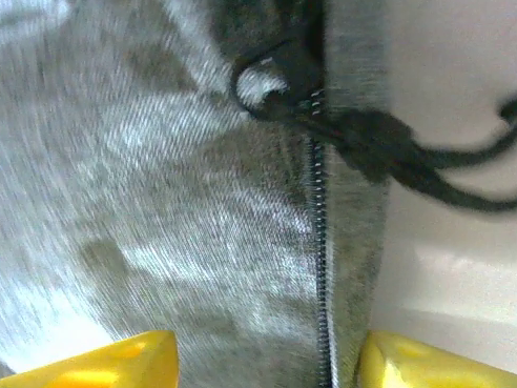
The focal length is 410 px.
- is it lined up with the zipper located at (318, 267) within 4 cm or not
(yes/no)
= yes
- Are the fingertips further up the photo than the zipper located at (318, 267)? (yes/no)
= no
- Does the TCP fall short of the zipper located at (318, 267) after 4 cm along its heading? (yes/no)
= no
